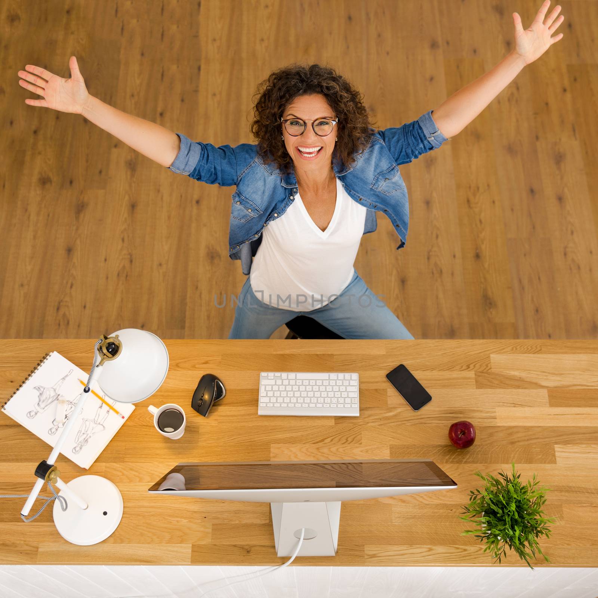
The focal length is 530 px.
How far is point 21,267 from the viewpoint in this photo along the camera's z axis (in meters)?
2.70

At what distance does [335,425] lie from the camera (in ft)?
5.00

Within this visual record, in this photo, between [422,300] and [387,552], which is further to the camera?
[422,300]

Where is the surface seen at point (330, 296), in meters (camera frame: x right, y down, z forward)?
(0.12, -0.01, 2.02)

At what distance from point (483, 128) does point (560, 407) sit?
189 cm

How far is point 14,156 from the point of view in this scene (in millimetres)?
2893

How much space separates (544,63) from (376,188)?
1971mm

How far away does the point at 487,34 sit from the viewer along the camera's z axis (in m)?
3.11

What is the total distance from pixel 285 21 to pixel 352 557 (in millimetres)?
2930

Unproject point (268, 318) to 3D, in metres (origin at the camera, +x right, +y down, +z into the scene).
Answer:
(-0.12, 0.07, 2.00)

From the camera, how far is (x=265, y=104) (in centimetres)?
169

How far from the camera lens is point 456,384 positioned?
157 centimetres

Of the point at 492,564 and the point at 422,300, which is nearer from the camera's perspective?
the point at 492,564

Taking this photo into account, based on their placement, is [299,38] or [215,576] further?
[299,38]

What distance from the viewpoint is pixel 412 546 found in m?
1.38

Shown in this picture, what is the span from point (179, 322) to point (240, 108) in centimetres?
126

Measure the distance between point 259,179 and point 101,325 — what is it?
132 cm

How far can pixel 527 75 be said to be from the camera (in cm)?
302

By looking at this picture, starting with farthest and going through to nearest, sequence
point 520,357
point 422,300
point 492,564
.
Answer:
point 422,300
point 520,357
point 492,564

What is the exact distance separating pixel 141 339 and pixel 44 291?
1.77 m

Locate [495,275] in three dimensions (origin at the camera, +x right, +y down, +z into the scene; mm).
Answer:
(993, -120, 2680)

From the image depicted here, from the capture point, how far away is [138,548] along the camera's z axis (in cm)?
138

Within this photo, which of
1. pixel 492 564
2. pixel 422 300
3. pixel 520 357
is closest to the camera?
pixel 492 564
